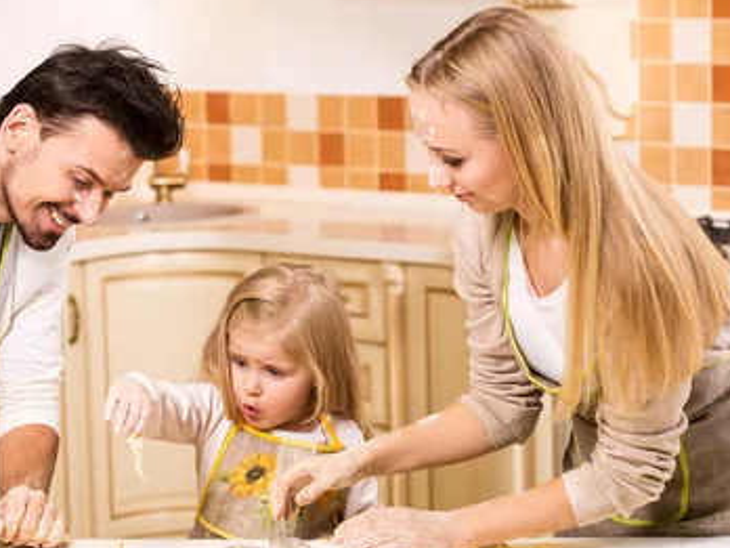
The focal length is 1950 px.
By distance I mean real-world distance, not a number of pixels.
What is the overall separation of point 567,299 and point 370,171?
2580mm

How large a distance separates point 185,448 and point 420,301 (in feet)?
2.48

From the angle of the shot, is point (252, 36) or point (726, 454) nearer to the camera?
point (726, 454)

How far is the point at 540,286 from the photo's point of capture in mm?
2434

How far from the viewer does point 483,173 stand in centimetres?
228

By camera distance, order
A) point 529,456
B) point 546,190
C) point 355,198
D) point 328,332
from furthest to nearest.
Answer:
1. point 355,198
2. point 529,456
3. point 328,332
4. point 546,190

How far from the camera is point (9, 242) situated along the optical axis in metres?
2.54

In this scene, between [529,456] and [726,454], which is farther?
[529,456]

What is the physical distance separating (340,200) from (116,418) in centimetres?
232

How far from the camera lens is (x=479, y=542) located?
231 cm

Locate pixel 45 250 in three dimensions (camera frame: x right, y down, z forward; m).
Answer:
(-0.42, -0.03, 2.54)

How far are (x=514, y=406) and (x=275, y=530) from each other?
45cm

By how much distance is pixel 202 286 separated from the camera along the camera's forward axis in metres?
4.48

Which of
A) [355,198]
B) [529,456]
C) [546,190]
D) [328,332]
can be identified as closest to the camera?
[546,190]

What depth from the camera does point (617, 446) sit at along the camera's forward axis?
7.65 feet

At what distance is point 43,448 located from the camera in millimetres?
2590

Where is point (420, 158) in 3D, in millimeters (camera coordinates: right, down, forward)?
(134, -279, 4732)

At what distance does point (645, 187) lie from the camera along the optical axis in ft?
7.64

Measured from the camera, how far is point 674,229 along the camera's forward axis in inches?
91.4

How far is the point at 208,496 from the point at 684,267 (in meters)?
0.91

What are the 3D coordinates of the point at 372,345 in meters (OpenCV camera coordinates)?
(0.02, 0.16, 4.26)

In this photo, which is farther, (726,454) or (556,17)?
(556,17)

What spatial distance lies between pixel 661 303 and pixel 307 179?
2.72 metres
